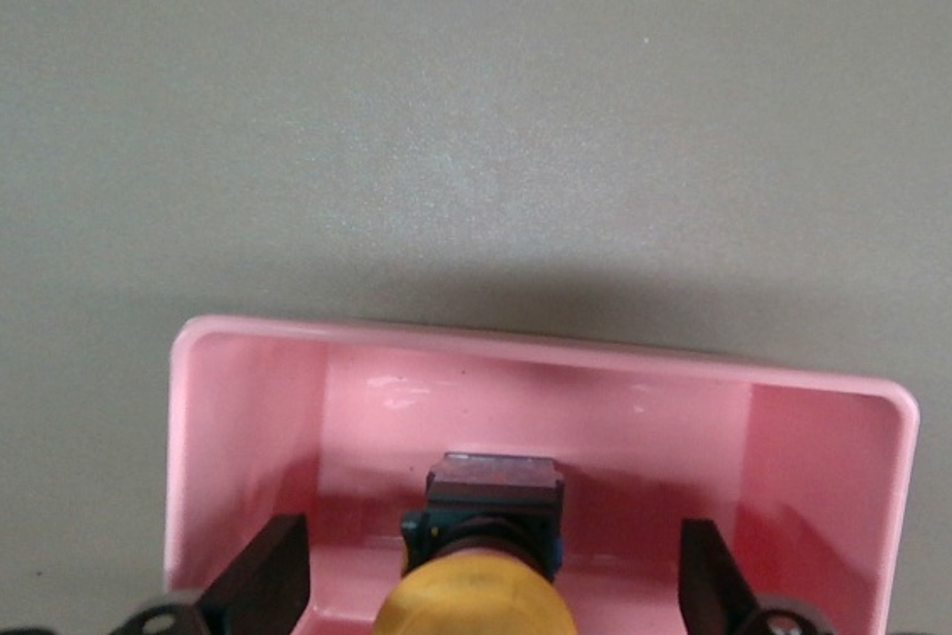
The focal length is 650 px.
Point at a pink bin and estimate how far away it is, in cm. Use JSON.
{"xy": [324, 421], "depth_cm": 19.3}
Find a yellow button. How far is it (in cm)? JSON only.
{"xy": [474, 629], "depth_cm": 11.7}
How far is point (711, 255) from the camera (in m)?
0.19
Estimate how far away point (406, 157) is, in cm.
18.9
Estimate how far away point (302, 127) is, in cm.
18.7
